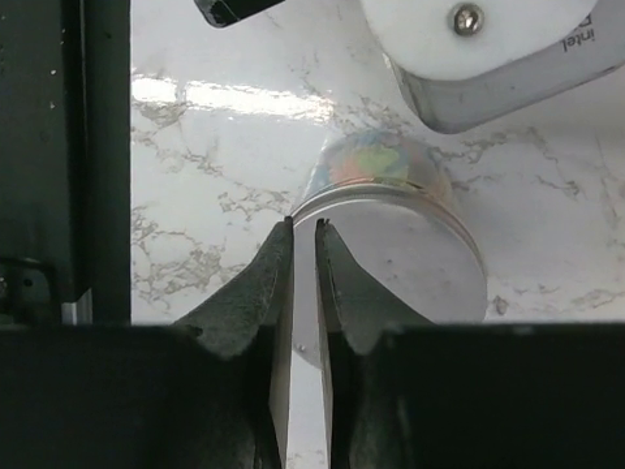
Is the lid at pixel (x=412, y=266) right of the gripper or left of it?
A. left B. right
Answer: B.
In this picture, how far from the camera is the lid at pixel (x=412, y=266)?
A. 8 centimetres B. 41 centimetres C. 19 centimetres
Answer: C.
